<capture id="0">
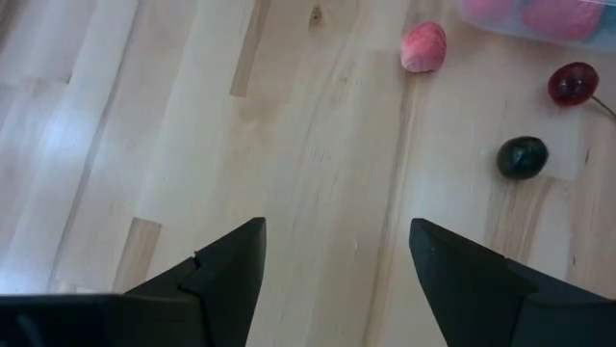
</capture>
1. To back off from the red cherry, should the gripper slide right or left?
left
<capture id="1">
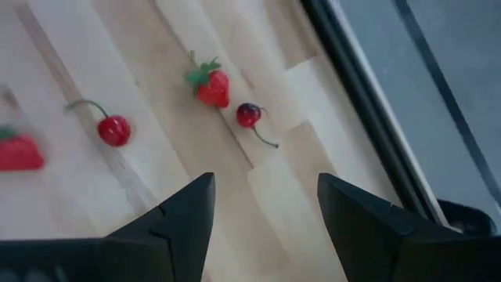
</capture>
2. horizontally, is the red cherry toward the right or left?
left
